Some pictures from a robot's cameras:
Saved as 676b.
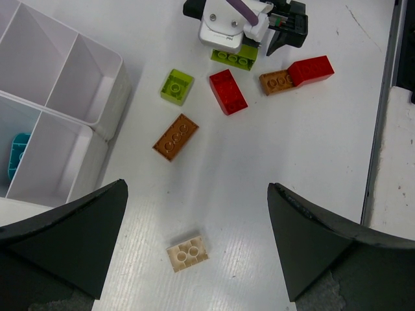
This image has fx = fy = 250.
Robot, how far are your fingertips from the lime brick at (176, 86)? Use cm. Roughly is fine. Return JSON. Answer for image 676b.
{"value_cm": 24}
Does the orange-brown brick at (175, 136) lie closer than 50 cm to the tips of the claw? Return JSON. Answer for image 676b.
{"value": true}
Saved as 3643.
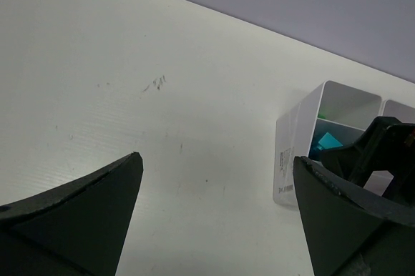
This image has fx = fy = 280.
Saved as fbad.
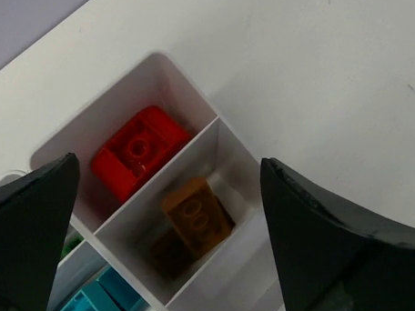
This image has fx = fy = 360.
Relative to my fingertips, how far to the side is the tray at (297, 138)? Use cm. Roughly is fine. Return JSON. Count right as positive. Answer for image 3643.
{"right_cm": 10}
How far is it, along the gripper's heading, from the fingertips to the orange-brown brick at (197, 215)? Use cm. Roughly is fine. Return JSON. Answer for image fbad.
{"value_cm": 2}
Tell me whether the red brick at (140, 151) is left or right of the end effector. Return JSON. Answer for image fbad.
{"value": "left"}
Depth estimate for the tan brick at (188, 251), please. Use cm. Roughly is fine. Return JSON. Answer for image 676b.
{"value_cm": 32}
